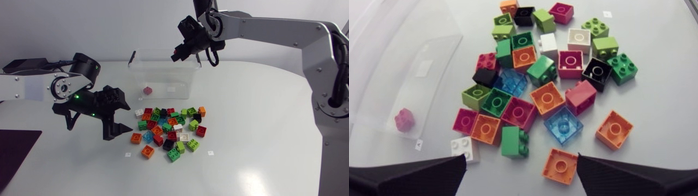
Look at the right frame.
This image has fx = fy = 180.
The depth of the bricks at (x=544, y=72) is 8.2 inches.
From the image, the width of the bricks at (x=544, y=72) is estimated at 1.4 inches.
